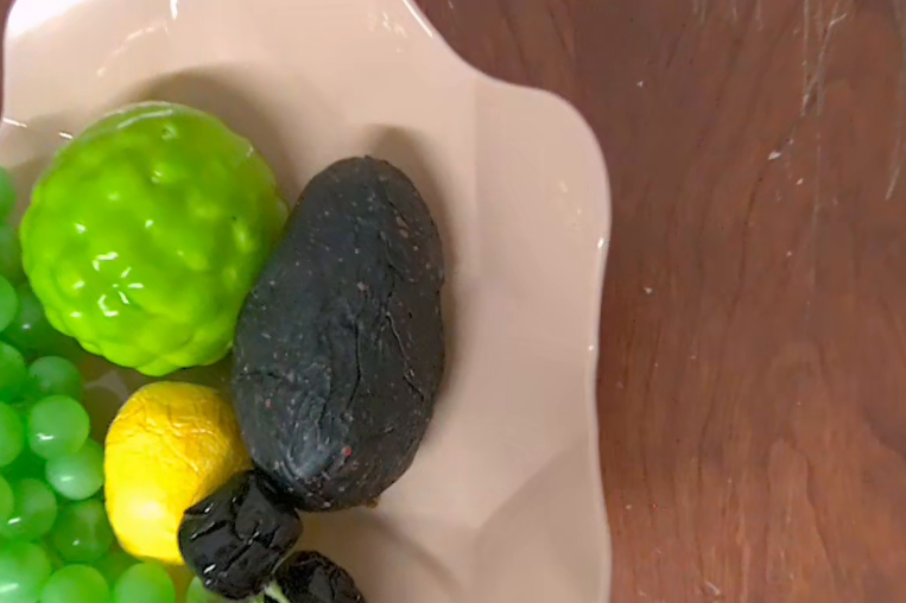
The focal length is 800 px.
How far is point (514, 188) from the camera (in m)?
0.192
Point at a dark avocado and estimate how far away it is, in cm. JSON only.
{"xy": [340, 340], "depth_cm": 20.2}
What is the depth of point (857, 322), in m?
0.212
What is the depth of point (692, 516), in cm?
22.3
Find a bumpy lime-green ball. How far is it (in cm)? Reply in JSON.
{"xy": [150, 227], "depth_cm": 21.3}
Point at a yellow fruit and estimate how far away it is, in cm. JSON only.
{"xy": [173, 439], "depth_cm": 22.9}
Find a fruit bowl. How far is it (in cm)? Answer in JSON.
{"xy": [301, 49], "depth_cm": 23.8}
